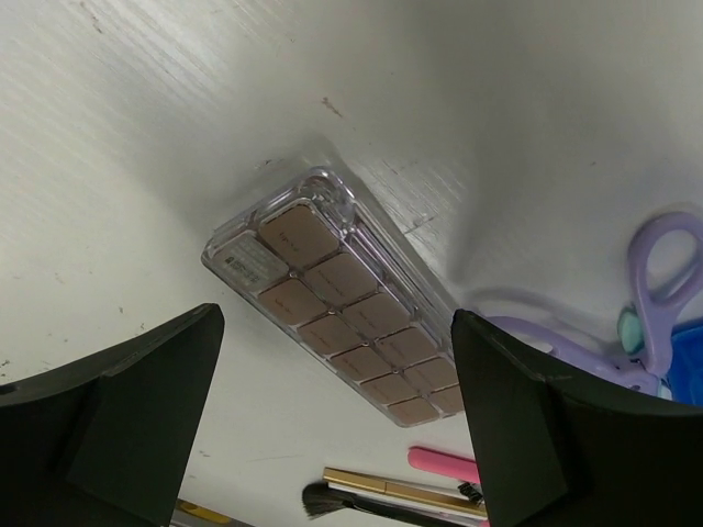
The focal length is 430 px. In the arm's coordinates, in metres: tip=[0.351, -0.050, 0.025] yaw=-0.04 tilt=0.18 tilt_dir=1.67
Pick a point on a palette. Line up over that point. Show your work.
Palette: pixel (315, 255)
Going straight down, the gripper lands at: (334, 314)
Gap right in the image ~ -0.005 m
Gap up in the image ~ 0.027 m
Image right, in the arm's axes = (cos(yaw), sin(yaw)) = (cos(-0.04), sin(-0.04)) = (0.999, -0.040)
Image up, in the arm's axes = (-sin(yaw), cos(yaw)) = (0.040, 0.999)
Move = gap right * image right + gap up * image up = -0.005 * (0.999, -0.040) + 0.027 * (0.040, 0.999) = (-0.004, 0.027) m
New position = tip + move = (0.351, -0.050) + (-0.004, 0.027) = (0.347, -0.023) m
Length of the move = sqrt((-0.004)**2 + 0.027**2) = 0.027 m
Lined up before the move (within 0.02 m)? 0.027 >= 0.02, so no
